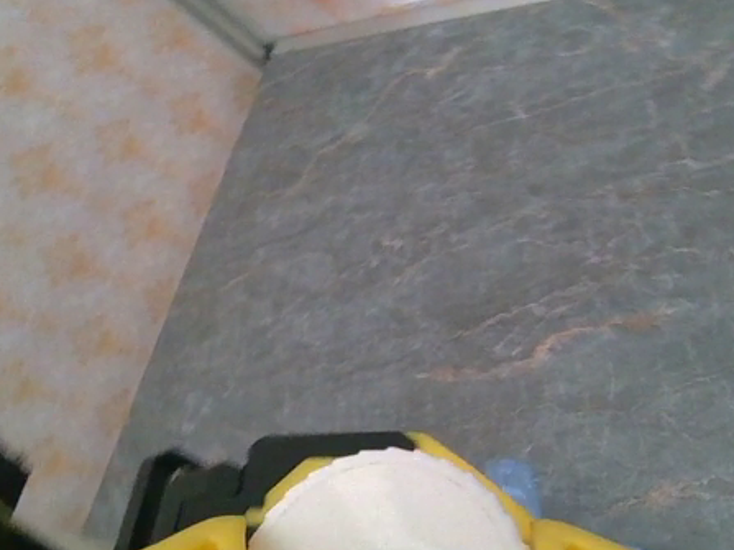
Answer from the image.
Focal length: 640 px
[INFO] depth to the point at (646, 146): 0.41 metres.
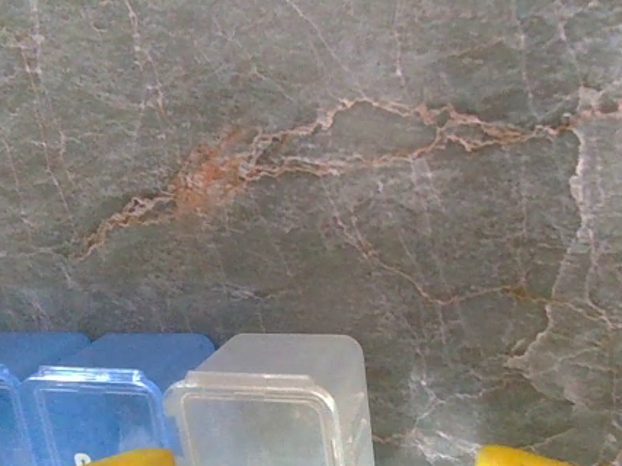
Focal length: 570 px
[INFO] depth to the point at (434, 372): 0.10 metres.
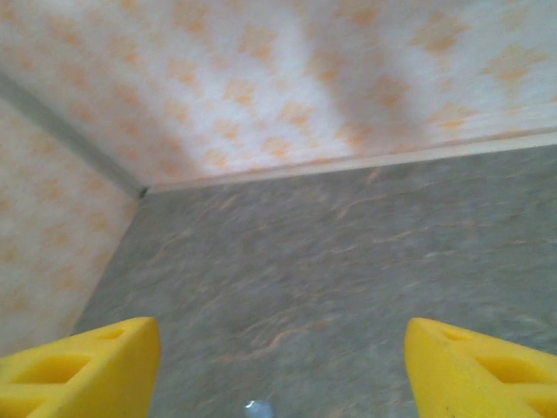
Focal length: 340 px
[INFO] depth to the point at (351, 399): 0.36 metres.
